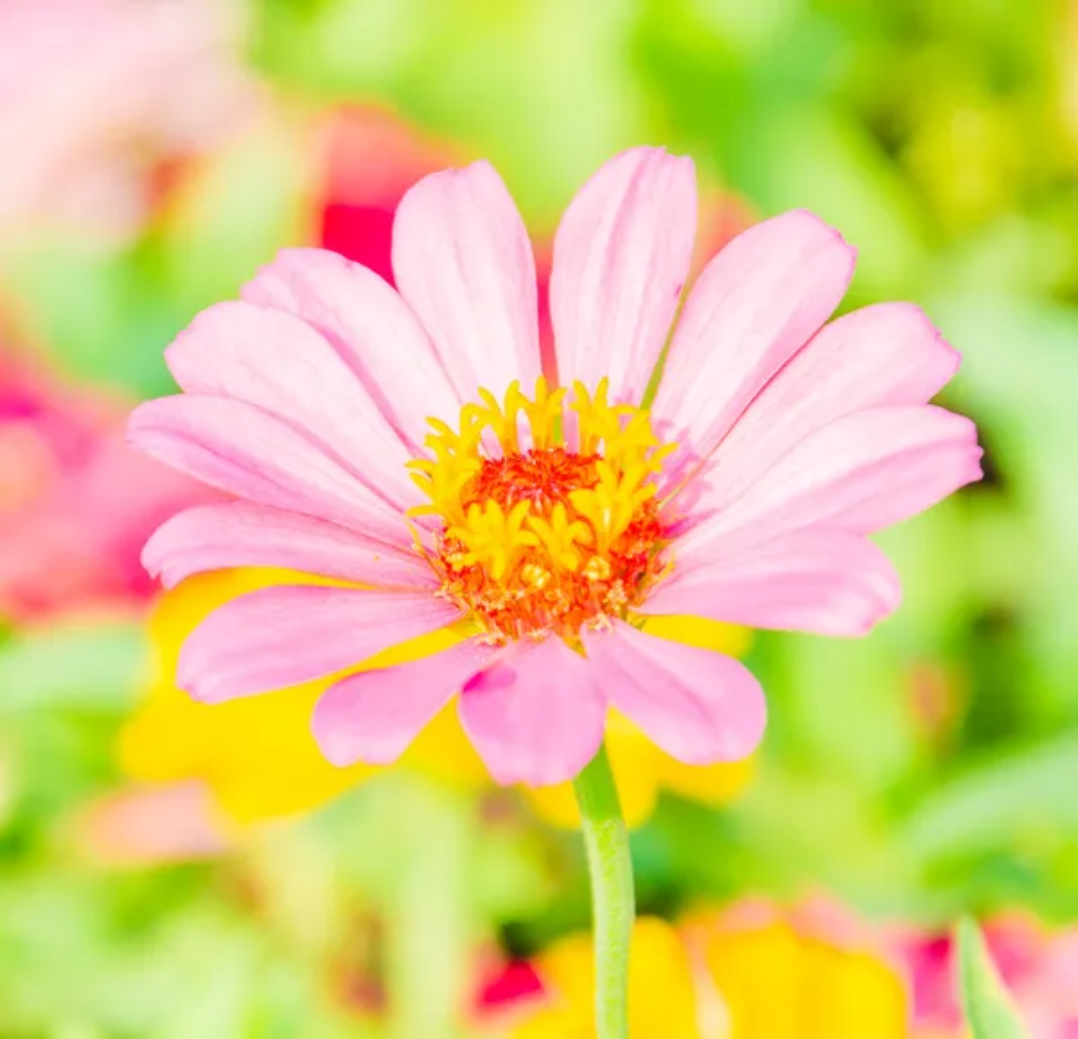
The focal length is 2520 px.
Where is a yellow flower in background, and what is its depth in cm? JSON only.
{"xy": [293, 763], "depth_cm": 27.1}
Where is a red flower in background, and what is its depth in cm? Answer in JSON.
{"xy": [414, 155], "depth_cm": 32.5}
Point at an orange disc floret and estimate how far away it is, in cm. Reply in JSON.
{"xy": [545, 511], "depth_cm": 20.5}
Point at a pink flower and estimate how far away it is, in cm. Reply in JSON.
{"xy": [547, 471], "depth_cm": 20.9}
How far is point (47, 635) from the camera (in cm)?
30.7
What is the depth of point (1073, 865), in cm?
29.2
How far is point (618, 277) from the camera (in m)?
0.20
